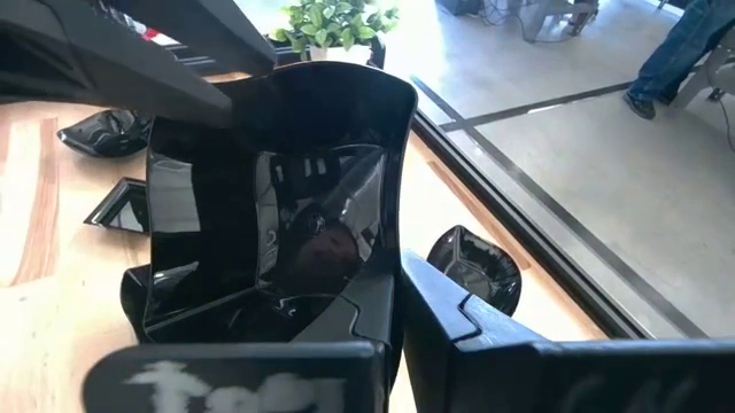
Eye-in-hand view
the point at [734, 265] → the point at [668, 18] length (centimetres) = 341.0
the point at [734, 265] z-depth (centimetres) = 159.7
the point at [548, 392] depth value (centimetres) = 3.5
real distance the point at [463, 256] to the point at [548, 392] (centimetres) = 32.3
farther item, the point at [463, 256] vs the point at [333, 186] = point at [463, 256]
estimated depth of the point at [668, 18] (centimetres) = 377.1
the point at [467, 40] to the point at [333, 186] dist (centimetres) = 312.2
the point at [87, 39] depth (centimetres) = 8.5
